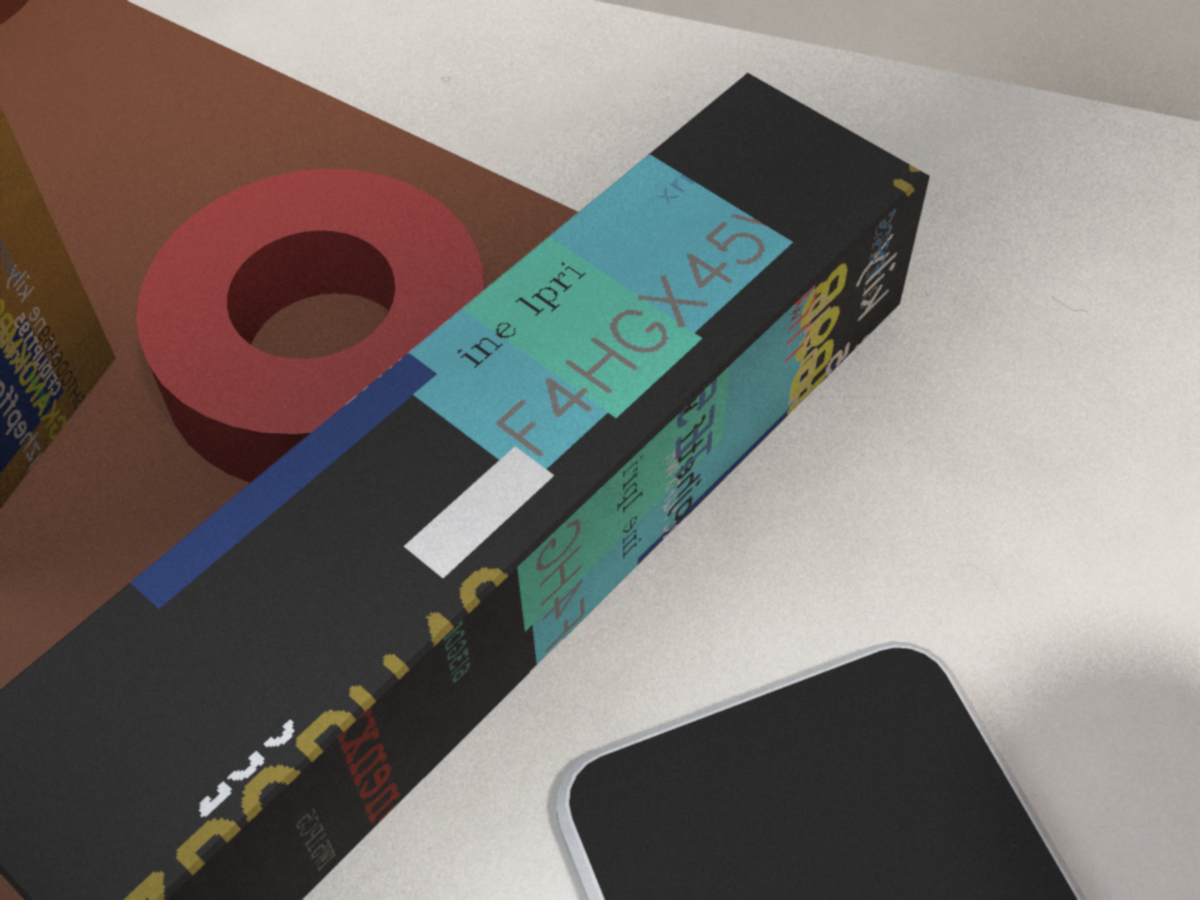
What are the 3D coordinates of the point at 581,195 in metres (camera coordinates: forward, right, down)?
(0.324, -0.004, -0.055)

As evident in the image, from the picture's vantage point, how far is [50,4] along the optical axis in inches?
14.26

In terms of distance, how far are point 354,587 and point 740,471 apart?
8.7cm

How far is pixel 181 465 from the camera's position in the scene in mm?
285

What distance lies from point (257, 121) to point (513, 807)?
0.174 metres

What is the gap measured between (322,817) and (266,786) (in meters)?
0.019

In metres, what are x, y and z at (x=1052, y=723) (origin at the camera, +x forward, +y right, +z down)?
(0.253, 0.077, 0.046)

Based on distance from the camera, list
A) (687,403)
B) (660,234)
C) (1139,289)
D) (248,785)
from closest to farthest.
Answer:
(248,785)
(687,403)
(660,234)
(1139,289)

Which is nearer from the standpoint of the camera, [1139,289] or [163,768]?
[163,768]

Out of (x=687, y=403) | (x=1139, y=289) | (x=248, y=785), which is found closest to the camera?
(x=248, y=785)

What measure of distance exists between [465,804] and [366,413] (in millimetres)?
66

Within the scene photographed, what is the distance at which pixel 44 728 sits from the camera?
21.4cm

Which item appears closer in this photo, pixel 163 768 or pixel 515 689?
pixel 163 768

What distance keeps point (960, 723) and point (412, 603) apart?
9.2cm

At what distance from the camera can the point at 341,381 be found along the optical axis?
10.71 inches

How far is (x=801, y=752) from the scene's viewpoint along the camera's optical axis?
9.53 inches

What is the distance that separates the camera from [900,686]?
248 mm

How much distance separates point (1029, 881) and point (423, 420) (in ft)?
0.391

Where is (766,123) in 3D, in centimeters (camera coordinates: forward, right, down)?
(28.1, 3.1, -6.1)

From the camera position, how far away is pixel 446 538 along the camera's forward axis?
0.231m

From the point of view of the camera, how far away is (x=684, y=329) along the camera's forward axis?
25.3cm

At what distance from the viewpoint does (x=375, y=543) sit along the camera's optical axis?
9.06 inches
